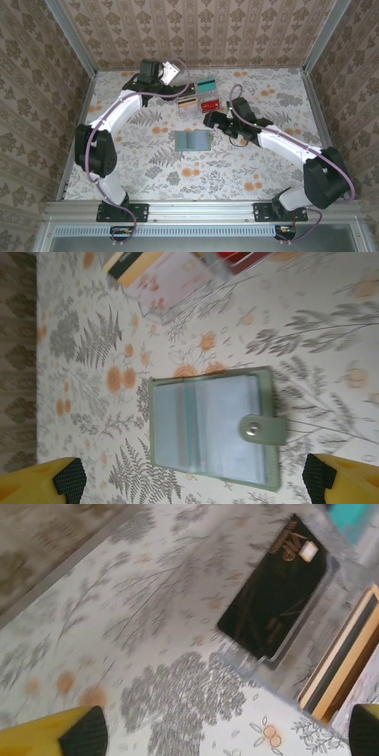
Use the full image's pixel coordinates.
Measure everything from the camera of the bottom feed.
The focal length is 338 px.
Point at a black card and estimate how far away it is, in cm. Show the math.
Location: (278, 597)
Opposite edges: (241, 646), (315, 537)
Size in the image = sqrt((315 - 241)**2 + (646 - 537)**2) = 132 px
Physical size ~ 8.3 cm
Depth = focal length * physical size / size in the image = 338 * 8.3 / 132 = 21.3 cm
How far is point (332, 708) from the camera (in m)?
0.216
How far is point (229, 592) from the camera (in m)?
0.316
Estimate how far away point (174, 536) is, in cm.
35.5
